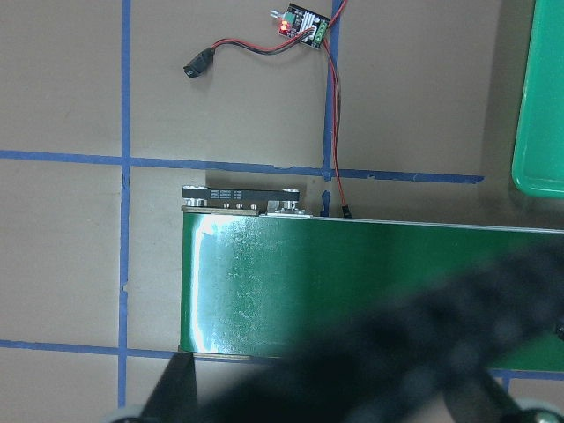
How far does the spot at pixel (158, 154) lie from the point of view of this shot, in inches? Approximately 19.1 inches
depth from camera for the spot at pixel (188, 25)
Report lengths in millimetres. Approximately 466 millimetres
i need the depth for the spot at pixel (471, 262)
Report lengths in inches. Approximately 16.4 inches
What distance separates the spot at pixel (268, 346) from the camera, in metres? Approximately 0.431 metres
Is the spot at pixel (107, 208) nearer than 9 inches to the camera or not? No
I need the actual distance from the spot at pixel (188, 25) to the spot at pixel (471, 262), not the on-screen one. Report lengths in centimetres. Approximately 40.3 centimetres
